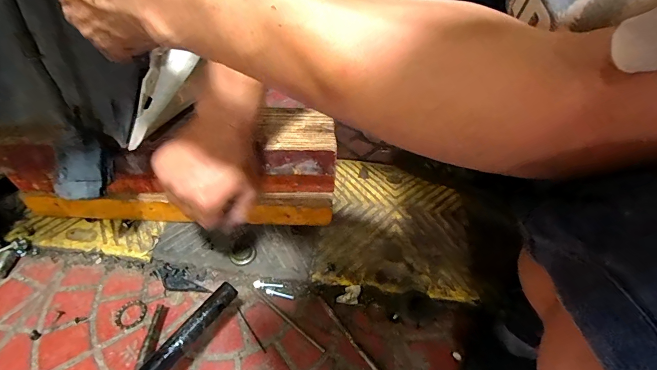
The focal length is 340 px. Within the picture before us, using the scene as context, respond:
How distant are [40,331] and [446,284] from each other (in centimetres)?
55.4

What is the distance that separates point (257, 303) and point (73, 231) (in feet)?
1.052

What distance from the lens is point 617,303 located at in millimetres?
99

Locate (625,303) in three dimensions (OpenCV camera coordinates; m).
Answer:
(0.085, 0.034, 0.098)

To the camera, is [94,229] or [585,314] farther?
[94,229]

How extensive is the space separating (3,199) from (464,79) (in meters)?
0.717

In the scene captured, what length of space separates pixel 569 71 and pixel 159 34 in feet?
0.717

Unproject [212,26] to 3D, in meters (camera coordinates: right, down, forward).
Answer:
(-0.063, -0.086, 0.186)

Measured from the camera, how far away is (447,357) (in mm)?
447

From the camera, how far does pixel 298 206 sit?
1.756 ft

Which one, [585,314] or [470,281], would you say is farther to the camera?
[470,281]

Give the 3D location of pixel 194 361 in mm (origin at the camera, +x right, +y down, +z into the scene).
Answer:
(-168, 220, 429)

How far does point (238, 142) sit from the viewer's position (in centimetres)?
36.4

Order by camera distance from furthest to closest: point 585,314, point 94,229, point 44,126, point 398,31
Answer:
point 94,229 > point 44,126 > point 398,31 > point 585,314

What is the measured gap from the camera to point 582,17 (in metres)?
0.191

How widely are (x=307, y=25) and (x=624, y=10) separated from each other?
156 mm

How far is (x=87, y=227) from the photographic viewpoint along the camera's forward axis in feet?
1.801

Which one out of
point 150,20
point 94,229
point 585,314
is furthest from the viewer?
point 94,229

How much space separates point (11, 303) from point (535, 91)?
65.7 cm

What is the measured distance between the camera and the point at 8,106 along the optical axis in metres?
0.438

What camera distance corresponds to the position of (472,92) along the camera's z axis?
16.1cm

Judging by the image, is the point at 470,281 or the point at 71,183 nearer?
the point at 71,183

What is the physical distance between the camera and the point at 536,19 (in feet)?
0.742
